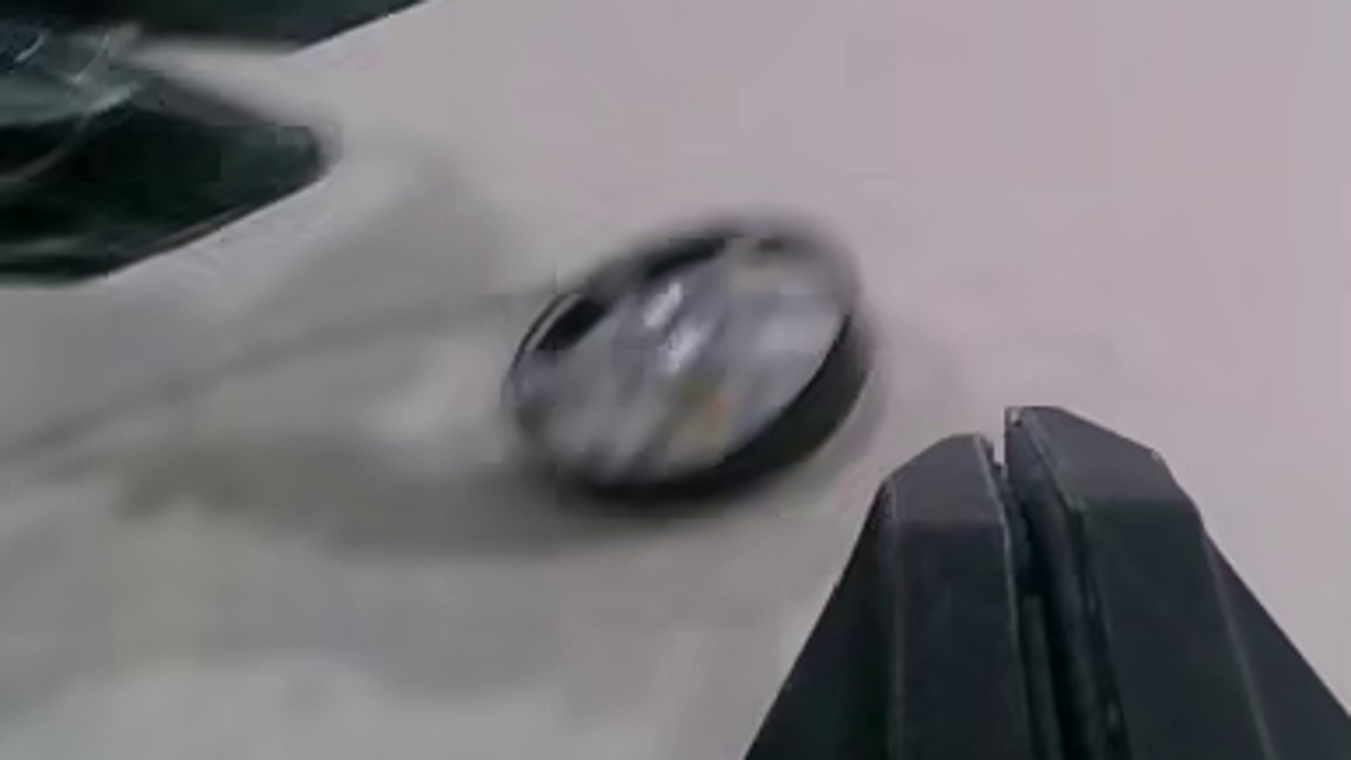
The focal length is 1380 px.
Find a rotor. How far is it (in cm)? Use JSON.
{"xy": [691, 355], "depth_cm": 29.4}
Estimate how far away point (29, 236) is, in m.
0.163
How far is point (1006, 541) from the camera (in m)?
0.076
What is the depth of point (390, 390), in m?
0.295
